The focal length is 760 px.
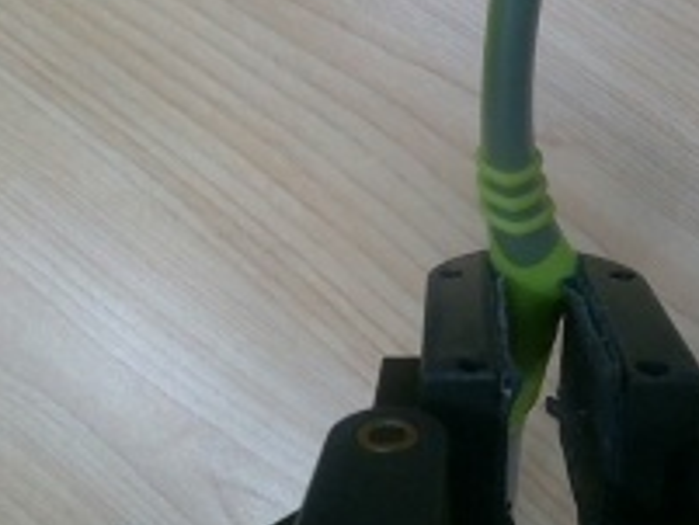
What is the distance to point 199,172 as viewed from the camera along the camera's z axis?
22.2 cm

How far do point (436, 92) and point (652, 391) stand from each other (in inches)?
5.96

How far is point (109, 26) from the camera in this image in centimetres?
23.4

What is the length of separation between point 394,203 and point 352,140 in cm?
2.2

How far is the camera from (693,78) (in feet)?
0.650

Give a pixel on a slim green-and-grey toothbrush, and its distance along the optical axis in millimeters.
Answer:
(516, 144), 86 millimeters

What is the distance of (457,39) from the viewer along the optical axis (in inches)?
8.37

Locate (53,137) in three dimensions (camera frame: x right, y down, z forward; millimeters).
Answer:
(-84, -36, 232)

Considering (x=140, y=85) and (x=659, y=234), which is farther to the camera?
(x=140, y=85)

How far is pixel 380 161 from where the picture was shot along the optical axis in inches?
8.34

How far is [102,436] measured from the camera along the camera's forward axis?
21.6cm

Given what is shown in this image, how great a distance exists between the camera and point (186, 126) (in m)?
0.224

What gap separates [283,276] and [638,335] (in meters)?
0.141

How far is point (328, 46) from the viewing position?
220 mm

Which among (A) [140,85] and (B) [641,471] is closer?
(B) [641,471]

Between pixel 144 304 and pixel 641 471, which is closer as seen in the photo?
pixel 641 471

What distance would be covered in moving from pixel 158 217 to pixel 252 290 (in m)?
0.035

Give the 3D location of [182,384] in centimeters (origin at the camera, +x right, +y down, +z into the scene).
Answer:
(-4.5, 3.3, 21.4)
